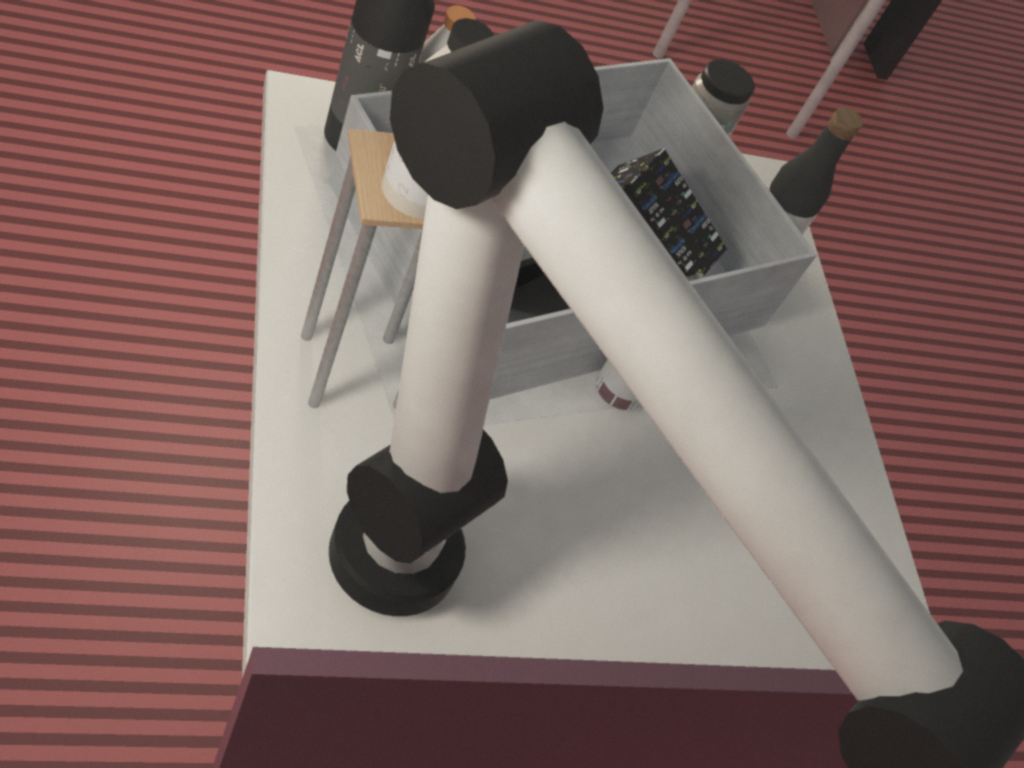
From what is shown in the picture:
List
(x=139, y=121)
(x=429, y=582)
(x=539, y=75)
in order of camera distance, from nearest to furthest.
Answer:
(x=539, y=75), (x=429, y=582), (x=139, y=121)

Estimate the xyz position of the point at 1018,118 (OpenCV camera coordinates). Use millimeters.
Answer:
(1376, -721, 3372)

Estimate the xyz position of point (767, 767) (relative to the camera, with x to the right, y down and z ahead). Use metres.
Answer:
(0.230, 0.345, 1.118)

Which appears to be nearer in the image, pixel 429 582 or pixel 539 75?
pixel 539 75

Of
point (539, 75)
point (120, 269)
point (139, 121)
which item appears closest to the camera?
point (539, 75)

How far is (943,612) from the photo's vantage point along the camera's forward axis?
89.69 inches

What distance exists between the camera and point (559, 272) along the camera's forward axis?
0.719m

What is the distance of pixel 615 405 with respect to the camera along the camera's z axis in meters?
1.228

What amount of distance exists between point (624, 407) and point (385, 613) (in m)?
0.341

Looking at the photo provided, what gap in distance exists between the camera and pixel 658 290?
0.709 m

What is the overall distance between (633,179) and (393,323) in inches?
11.28

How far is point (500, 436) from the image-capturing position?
117.3 cm

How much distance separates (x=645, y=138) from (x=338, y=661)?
0.820 m

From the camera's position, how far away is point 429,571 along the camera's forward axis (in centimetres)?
102.5

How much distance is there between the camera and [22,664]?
1724 mm

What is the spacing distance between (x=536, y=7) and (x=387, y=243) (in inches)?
76.91

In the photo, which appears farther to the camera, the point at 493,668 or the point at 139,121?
the point at 139,121

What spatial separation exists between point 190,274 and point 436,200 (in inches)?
61.88

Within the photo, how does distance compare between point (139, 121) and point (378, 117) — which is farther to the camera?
point (139, 121)

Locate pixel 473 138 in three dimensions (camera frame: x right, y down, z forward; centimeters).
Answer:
(-2.1, -13.5, 68.5)

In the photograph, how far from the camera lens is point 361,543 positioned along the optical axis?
102.1cm

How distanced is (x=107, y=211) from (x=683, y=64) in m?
1.483

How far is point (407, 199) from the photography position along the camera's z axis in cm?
93.0
